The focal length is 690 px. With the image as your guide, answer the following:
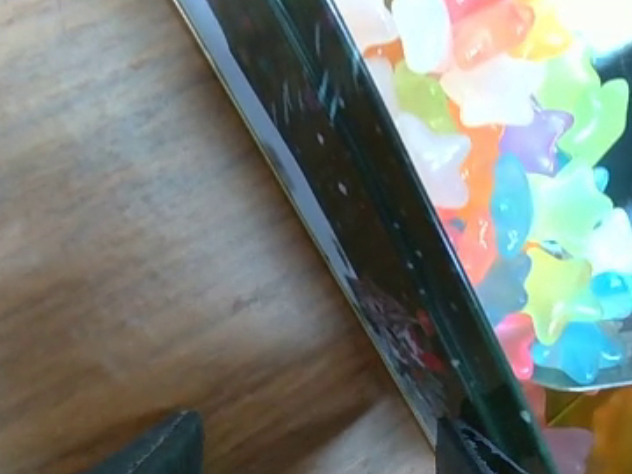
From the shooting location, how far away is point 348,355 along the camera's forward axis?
163 millimetres

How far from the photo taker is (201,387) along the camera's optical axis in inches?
5.91

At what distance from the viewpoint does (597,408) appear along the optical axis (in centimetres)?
16.5

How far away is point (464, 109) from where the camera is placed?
0.145m

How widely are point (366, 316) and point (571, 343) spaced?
0.047 meters

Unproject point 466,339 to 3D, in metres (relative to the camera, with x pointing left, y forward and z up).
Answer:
(-0.027, 0.120, -0.018)

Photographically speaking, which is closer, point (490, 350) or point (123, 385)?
point (490, 350)

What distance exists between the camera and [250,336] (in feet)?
0.504

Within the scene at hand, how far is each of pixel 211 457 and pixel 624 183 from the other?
11.9cm

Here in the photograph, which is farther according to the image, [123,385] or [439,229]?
[123,385]

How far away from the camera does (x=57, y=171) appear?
0.451ft

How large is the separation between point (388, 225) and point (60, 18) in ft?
0.243

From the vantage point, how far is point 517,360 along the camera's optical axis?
0.146m

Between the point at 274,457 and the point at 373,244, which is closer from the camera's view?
the point at 373,244

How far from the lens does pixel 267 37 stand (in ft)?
0.389

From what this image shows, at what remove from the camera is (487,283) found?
0.471 feet

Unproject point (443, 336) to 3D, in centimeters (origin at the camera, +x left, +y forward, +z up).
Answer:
(-2.3, 12.4, -1.8)

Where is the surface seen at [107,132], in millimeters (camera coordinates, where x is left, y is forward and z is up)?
(41, 141, 20)

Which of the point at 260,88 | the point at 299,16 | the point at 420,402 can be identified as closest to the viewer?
the point at 299,16

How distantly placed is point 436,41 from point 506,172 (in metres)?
0.031

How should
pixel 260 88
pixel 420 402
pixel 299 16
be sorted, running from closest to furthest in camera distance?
pixel 299 16, pixel 260 88, pixel 420 402

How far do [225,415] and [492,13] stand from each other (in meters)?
0.106

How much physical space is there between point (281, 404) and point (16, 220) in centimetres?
6.8
